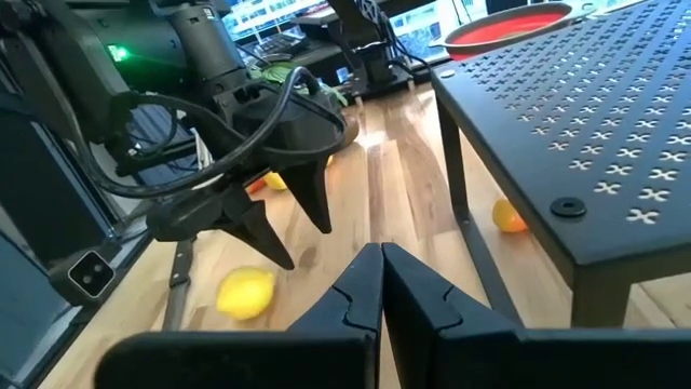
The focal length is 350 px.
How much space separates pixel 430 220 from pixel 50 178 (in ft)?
8.75

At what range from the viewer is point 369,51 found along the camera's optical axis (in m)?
0.69

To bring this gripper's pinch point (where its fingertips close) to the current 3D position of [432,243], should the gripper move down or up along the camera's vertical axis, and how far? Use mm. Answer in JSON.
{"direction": "down", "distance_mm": 26}

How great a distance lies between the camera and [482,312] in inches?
2.49

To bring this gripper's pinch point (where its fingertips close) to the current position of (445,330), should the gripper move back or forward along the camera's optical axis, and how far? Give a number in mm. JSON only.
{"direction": "back", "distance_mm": 52}

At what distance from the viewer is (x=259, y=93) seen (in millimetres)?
263

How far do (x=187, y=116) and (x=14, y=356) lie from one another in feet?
6.62

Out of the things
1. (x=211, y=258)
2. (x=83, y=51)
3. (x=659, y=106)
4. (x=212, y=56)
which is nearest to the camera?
(x=659, y=106)

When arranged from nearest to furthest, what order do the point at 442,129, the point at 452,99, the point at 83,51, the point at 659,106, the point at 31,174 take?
the point at 659,106, the point at 83,51, the point at 452,99, the point at 442,129, the point at 31,174

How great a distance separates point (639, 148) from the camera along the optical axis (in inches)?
4.79

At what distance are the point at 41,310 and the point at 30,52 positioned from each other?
2.12 meters

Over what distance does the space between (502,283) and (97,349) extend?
1.222 ft

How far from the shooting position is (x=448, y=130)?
0.968 ft

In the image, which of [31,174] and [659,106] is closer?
[659,106]

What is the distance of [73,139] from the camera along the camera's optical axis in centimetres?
19.5

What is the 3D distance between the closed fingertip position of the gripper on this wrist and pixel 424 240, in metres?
0.22

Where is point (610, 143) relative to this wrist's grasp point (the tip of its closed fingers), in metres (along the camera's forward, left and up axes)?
(0.020, -0.086, 0.037)

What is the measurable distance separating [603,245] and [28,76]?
0.27 m

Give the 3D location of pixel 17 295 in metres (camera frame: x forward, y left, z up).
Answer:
(1.606, 1.549, -0.470)

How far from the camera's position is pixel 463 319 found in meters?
0.06

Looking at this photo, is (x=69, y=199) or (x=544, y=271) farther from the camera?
(x=69, y=199)

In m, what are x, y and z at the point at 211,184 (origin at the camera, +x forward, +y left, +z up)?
(0.240, 0.097, 0.007)

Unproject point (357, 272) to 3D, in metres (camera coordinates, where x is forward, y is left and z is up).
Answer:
(0.082, -0.001, -0.018)

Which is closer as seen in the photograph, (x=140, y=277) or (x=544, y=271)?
(x=544, y=271)

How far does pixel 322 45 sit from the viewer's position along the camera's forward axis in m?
1.10

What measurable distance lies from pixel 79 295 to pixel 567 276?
46.8 cm

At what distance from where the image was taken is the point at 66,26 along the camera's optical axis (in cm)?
16.9
